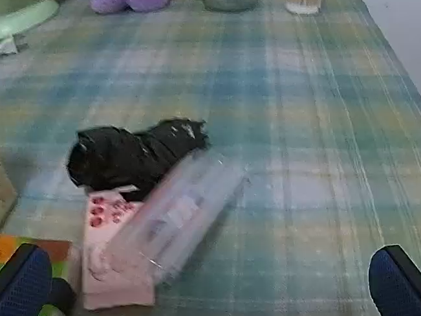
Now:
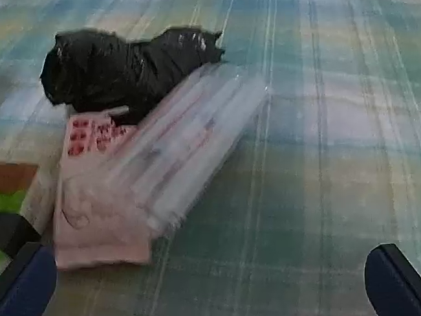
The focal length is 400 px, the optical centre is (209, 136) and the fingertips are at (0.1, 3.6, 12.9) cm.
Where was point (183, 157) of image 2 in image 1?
[181, 225]
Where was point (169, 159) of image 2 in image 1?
[170, 227]
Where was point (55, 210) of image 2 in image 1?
[83, 268]
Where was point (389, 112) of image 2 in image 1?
[340, 178]
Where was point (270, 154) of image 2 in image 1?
[247, 219]
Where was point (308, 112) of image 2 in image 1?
[275, 183]
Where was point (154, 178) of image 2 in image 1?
[159, 242]
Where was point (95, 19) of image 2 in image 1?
[96, 107]
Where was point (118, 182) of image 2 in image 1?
[131, 245]
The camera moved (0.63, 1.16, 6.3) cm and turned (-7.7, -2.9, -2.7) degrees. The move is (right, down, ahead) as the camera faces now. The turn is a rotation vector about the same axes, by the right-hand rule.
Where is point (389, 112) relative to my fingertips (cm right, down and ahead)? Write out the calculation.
Same point in image 1: (340, 178)
Lens distortion: too large to triangulate
Depth by eye: about 20.6 cm
Right of the camera: about 10.0 cm
Down from the camera: about -1.4 cm
Offset = (right, down, depth) - fingertips = (10.0, -1.4, 20.6) - (0.1, 3.6, 12.9) = (9.9, -5.0, 7.7) cm
Would the fingertips close on that exact spot? no
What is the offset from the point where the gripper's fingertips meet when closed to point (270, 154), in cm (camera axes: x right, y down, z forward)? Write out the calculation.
Same point in image 1: (247, 219)
Lens distortion: too large to triangulate
Depth by eye: about 19.0 cm
Right of the camera = (x - centre x) * depth / focal length = (270 - 209) * 19.0 / 400 = 2.9 cm
Down from the camera = (y - centre y) * depth / focal length = (154 - 136) * 19.0 / 400 = 0.9 cm
Offset = (right, down, depth) - fingertips = (2.9, 0.9, 19.0) - (0.1, 3.6, 12.9) = (2.8, -2.7, 6.1) cm
Would the fingertips close on that exact spot? no
